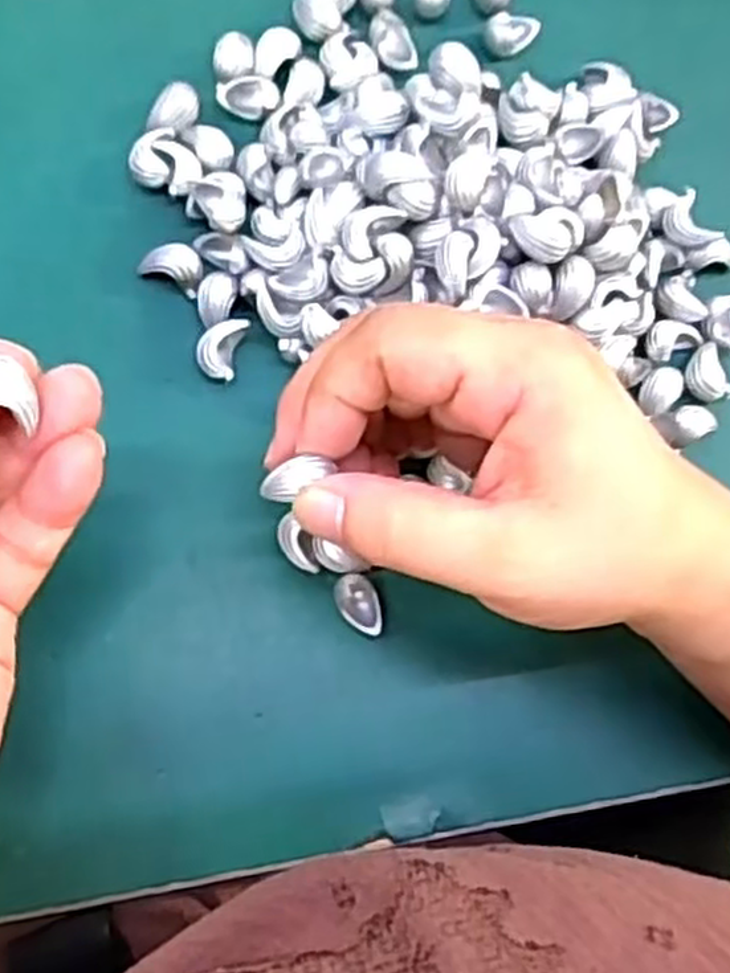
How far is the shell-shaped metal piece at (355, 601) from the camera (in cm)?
30.0
